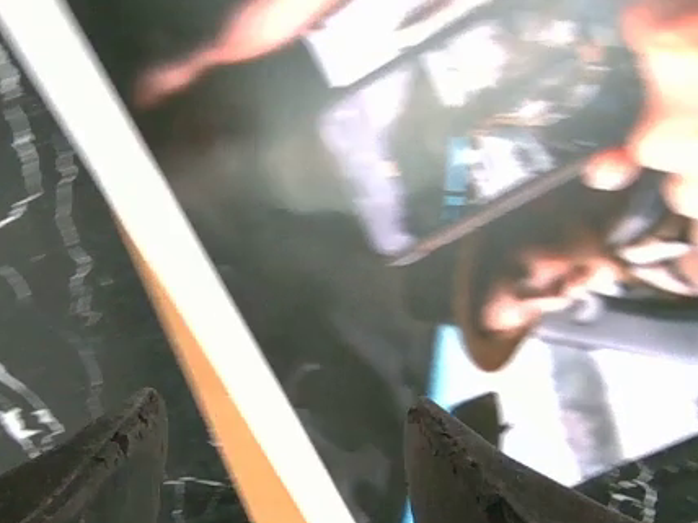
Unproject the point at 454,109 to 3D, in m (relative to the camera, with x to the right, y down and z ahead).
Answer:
(0.035, -0.051, 0.250)

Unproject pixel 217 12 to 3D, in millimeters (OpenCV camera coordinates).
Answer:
(-41, -77, 221)

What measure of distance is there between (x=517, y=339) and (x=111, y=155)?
0.175 m

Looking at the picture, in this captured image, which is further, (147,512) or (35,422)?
(35,422)

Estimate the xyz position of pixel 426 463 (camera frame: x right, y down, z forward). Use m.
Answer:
(0.013, 0.034, 0.118)

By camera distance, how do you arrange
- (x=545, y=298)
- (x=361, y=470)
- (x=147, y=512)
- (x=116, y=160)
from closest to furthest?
(x=147, y=512) < (x=116, y=160) < (x=545, y=298) < (x=361, y=470)

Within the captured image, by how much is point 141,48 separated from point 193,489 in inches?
7.27

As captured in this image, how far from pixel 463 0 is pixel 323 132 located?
0.061m

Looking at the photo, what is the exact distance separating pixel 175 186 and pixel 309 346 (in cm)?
8.3

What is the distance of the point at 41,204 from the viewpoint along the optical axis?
0.235 m

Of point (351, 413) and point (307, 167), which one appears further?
point (351, 413)

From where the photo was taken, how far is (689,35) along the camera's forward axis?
10.06 inches

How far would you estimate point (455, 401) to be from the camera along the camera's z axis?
1.001 feet

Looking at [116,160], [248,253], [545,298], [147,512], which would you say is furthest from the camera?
[545,298]

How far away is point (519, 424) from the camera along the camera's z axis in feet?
1.042

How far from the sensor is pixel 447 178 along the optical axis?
26.1 centimetres

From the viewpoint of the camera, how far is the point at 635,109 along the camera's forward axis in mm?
264

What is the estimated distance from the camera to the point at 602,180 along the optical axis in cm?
27.3

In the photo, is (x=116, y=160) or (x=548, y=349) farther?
(x=548, y=349)

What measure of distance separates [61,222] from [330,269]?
0.098 m

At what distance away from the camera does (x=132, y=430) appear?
0.369 ft

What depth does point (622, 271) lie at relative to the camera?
0.292m

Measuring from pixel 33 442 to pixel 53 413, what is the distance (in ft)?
0.058
